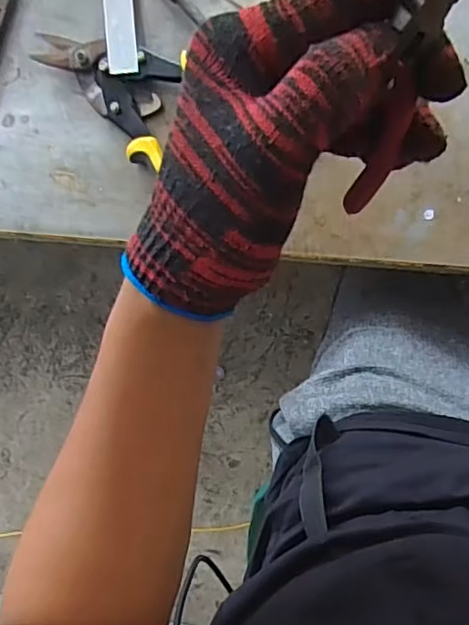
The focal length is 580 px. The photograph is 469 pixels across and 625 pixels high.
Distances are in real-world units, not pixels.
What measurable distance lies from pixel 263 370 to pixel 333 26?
1.100 metres

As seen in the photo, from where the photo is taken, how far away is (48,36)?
0.583 metres

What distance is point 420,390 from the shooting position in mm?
500

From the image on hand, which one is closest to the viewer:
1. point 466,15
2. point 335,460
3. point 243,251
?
point 243,251

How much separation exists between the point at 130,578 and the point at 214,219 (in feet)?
0.619

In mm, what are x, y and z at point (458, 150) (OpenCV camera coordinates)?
(194, -137, 521)

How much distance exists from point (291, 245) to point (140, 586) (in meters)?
0.336

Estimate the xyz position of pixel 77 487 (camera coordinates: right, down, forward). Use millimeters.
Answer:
(-79, 88, 287)

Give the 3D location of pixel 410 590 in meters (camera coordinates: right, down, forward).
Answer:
(0.098, 0.155, 0.300)

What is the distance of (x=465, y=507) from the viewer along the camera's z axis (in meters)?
0.405

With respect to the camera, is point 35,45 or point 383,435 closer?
point 383,435

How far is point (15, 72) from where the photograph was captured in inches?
23.68

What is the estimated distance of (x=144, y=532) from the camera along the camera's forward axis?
0.290 metres

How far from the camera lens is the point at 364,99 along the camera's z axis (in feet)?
0.707

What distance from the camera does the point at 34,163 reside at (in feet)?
1.933

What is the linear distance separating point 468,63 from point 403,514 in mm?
379

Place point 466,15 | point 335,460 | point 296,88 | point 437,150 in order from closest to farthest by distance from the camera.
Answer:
point 296,88, point 437,150, point 335,460, point 466,15

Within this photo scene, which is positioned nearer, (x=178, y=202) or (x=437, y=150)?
(x=178, y=202)

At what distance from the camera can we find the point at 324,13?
22.0 centimetres

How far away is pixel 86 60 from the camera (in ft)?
1.871

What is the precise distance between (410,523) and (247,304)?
3.077ft
